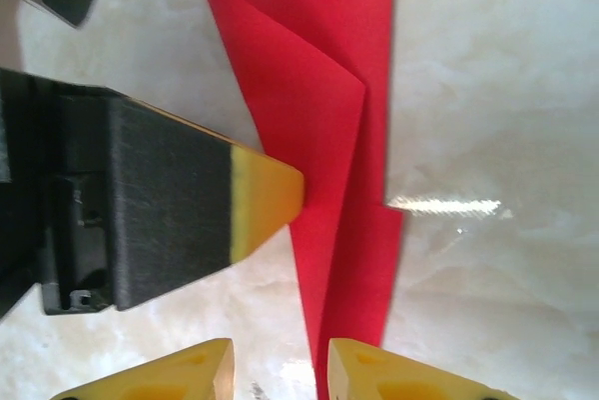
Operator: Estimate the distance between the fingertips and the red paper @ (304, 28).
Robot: approximately 11.5 centimetres
